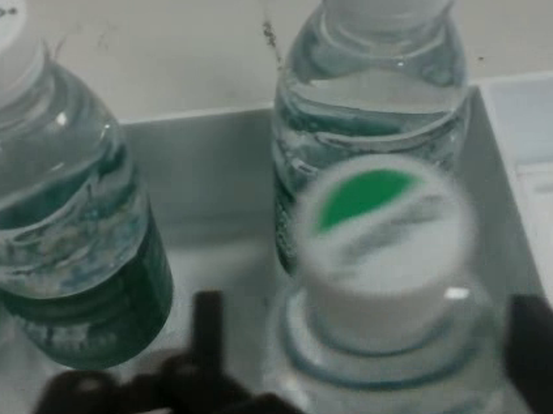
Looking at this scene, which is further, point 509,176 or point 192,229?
point 192,229

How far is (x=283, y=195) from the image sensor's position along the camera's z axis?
0.871 feet

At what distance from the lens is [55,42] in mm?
430

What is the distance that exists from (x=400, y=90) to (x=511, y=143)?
0.412 feet

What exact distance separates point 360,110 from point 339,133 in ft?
0.034

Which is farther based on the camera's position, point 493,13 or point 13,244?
point 493,13

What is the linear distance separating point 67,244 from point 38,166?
0.030 m

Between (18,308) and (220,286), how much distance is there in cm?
11.0

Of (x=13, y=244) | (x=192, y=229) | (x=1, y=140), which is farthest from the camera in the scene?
(x=192, y=229)

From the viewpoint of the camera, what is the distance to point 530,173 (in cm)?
28.1

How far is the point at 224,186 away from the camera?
1.118 ft

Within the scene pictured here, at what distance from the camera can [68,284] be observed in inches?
9.42

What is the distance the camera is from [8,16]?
17.9 cm

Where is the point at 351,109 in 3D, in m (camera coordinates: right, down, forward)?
(0.021, -0.027, 0.220)

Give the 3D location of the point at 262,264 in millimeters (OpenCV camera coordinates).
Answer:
(-6, 26, 351)

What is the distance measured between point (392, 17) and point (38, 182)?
101 mm

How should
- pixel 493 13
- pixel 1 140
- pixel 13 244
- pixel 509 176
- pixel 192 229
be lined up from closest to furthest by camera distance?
pixel 1 140 < pixel 13 244 < pixel 509 176 < pixel 192 229 < pixel 493 13

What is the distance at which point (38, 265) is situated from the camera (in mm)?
228

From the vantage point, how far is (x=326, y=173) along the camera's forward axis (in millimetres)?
237

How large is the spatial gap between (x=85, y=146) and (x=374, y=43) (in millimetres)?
82

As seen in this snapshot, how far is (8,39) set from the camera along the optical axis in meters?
0.176

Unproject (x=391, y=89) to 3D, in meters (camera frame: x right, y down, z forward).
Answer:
(0.031, -0.032, 0.214)
